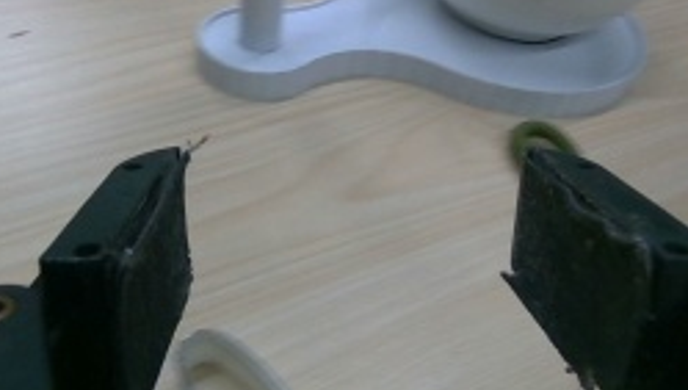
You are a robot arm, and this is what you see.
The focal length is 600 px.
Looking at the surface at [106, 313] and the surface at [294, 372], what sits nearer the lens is the surface at [106, 313].
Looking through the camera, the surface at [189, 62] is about twenty-eight centimetres away.
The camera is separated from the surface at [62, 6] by twenty-nine centimetres.
